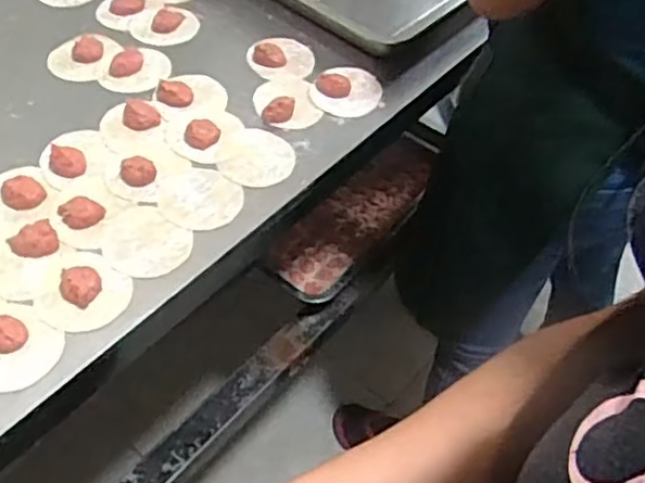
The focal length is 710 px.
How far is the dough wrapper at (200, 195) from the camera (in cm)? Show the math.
Edge pixels: (156, 199), (244, 199)
Actual span ≈ 8.9 cm
Span in pixels = 244 - 156 = 88 px
Distance from the camera = focal length * actual span / span in pixels = 710 * 8.9 / 88 = 71.8 cm
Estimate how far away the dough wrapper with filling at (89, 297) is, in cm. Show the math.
Edge pixels: (47, 270), (124, 311)
Actual span ≈ 7.8 cm
Span in pixels = sqrt((124 - 47)^2 + (311 - 270)^2) = 87 px
Distance from the camera = focal length * actual span / span in pixels = 710 * 7.8 / 87 = 63.7 cm
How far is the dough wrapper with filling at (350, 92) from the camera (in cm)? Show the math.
Edge pixels: (309, 92), (382, 92)
Actual span ≈ 8.7 cm
Span in pixels = 382 - 309 = 73 px
Distance from the camera = focal length * actual span / span in pixels = 710 * 8.7 / 73 = 84.6 cm
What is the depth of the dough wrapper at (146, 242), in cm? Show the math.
Edge pixels: (100, 242), (193, 242)
Actual span ≈ 9.0 cm
Span in pixels = 193 - 100 = 93 px
Distance from the camera = focal length * actual span / span in pixels = 710 * 9.0 / 93 = 68.7 cm
